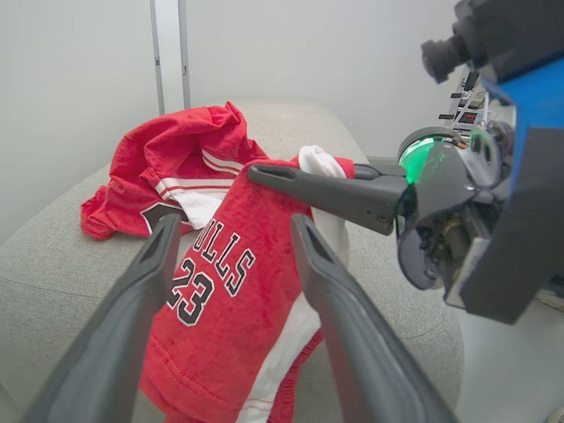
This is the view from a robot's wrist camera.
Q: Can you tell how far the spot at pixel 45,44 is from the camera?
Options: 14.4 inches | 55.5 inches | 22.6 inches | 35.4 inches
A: 22.6 inches
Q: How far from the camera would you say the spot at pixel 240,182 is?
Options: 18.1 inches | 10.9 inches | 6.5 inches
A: 6.5 inches
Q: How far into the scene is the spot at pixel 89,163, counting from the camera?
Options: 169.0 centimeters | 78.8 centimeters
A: 78.8 centimeters
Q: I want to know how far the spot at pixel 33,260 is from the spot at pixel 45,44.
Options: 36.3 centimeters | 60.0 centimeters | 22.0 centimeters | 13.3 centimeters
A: 60.0 centimeters
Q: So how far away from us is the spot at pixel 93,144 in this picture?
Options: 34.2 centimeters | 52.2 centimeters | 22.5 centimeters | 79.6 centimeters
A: 79.6 centimeters
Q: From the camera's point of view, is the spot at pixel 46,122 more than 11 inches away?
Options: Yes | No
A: Yes
